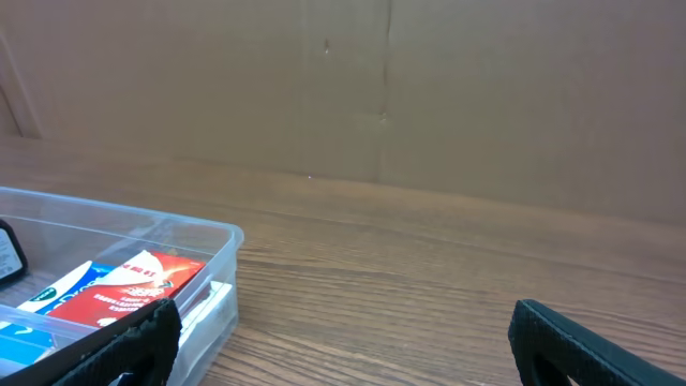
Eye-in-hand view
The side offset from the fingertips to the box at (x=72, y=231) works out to 28.7cm to the left.
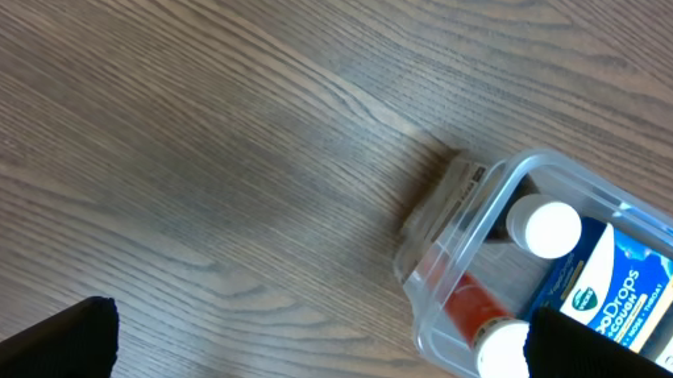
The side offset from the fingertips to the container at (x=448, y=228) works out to 7.6cm to the right.
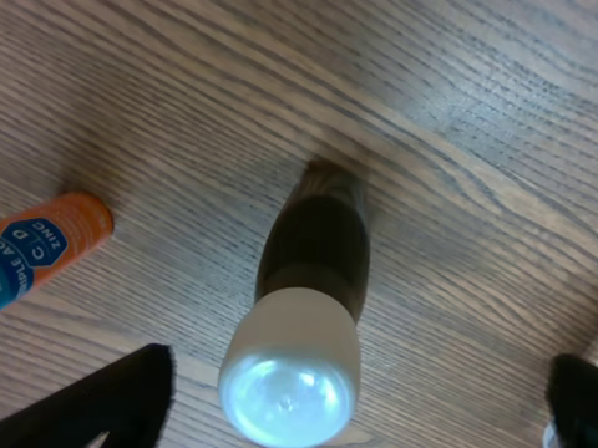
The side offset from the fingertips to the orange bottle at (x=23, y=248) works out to 11.8cm to the left.
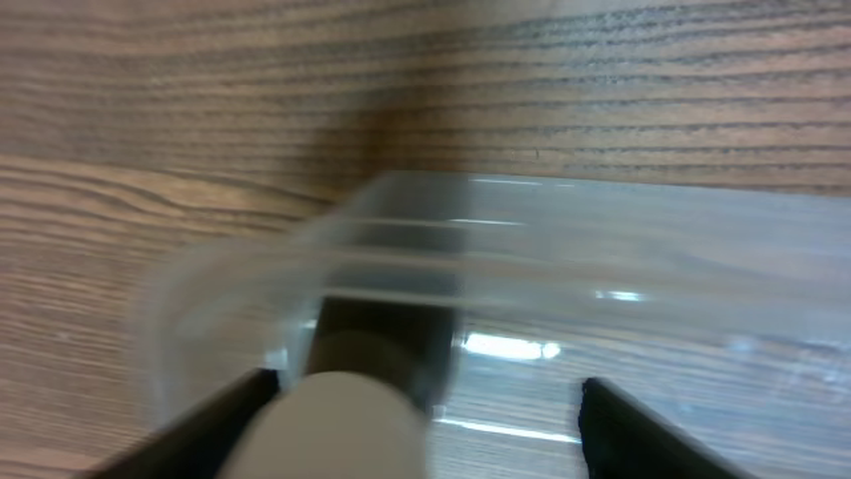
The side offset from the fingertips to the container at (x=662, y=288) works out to 8.8cm to the right.
